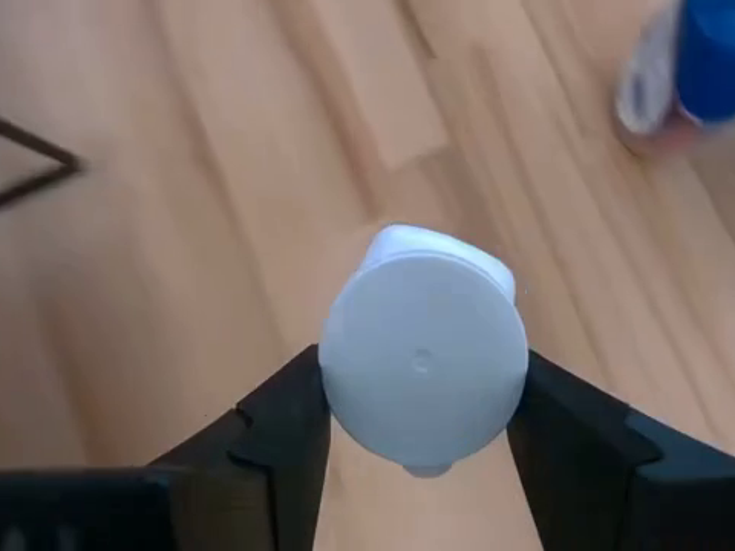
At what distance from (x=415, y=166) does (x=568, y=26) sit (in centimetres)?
12.4

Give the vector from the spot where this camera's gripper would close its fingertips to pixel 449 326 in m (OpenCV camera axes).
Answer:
(0.003, -0.010, -0.018)

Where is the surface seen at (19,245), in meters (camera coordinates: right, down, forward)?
(-0.221, -0.019, 0.315)

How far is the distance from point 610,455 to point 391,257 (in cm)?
4.8

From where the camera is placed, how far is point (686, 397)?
0.880 feet

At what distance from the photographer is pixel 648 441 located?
0.063 metres

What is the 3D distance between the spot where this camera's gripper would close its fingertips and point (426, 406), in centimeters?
1.8

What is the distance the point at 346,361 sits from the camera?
3.64 inches

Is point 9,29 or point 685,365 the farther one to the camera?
point 9,29

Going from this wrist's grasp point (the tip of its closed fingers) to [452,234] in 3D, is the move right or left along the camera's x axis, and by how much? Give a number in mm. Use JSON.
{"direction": "right", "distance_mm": 37}

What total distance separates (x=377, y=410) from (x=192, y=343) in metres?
0.233

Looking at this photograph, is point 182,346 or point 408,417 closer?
point 408,417

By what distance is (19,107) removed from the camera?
323 millimetres

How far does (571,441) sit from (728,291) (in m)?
0.262

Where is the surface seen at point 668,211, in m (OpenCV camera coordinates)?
(0.171, -0.036, 0.277)

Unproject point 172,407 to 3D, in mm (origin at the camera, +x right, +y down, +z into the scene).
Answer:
(-117, 79, 296)

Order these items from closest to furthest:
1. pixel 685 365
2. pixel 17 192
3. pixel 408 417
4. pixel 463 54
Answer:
pixel 408 417 < pixel 685 365 < pixel 463 54 < pixel 17 192

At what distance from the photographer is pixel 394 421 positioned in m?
0.092

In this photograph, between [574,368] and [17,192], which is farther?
[17,192]

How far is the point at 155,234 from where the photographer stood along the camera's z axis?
307 millimetres

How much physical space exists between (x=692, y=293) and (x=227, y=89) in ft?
0.984

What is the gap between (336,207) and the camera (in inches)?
11.67

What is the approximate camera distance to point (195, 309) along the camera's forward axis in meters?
0.300

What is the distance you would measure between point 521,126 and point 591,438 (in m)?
0.255

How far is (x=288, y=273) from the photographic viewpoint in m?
0.296

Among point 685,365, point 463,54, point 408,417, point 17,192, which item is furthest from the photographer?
point 17,192

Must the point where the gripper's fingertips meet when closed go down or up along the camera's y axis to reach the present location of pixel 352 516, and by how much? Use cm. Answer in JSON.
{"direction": "down", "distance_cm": 11.8}
